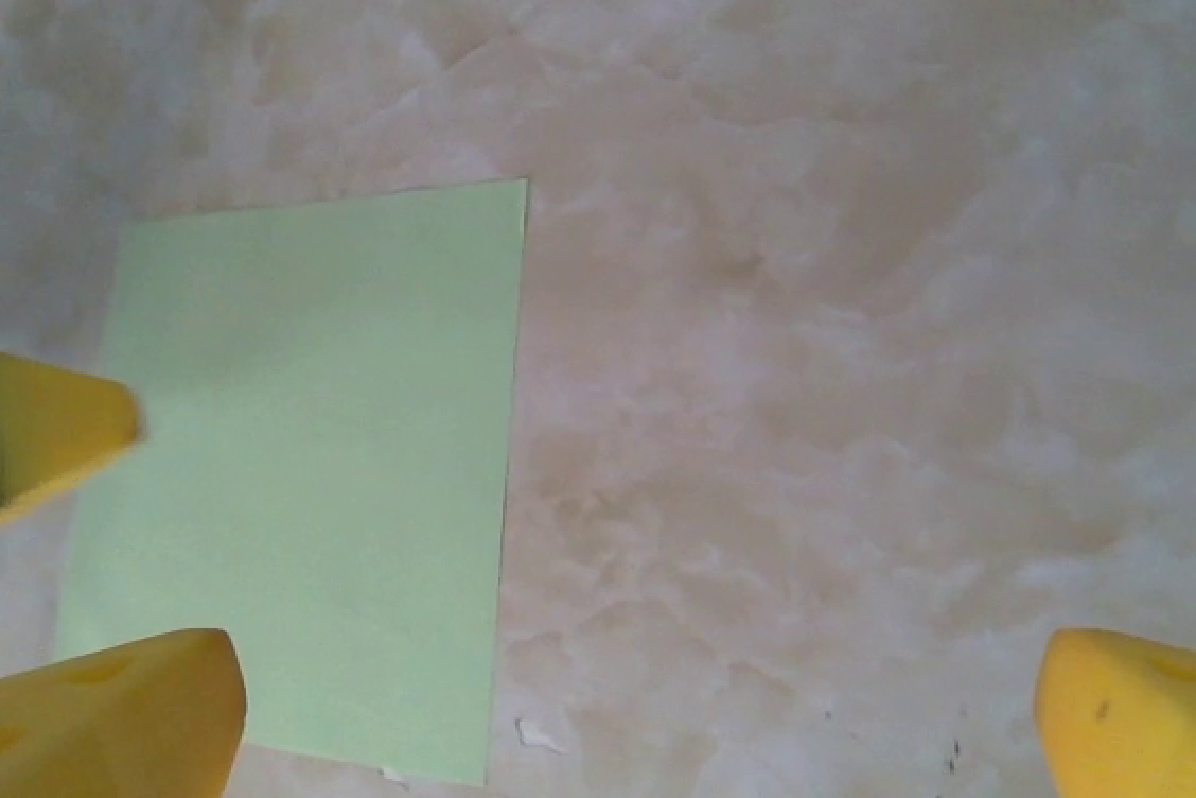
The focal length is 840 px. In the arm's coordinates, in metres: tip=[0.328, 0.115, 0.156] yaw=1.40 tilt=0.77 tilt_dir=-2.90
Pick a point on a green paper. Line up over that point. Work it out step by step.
Green paper: at (312, 353)
Going straight down, the gripper lands at: (836, 605)
Gap right in the picture ≈ -0.183 m
Gap up in the picture ≈ 0.086 m
Picture right, in the arm's axes = (cos(yaw), sin(yaw)) = (cos(1.40), sin(1.40)) = (0.170, 0.985)
Picture up, in the arm's axes = (-sin(yaw), cos(yaw)) = (-0.985, 0.170)
Move = gap right · picture right + gap up · picture up = -0.183 · (0.170, 0.985) + 0.086 · (-0.985, 0.170) = (-0.116, -0.166) m
Goal = tip + move = (0.328, 0.115) + (-0.116, -0.166) = (0.212, -0.051) m
Length of the move = √((-0.116)² + (-0.166)²) = 0.203 m
Already lined up (within 0.02 m)? 0.203 ≥ 0.02, so no
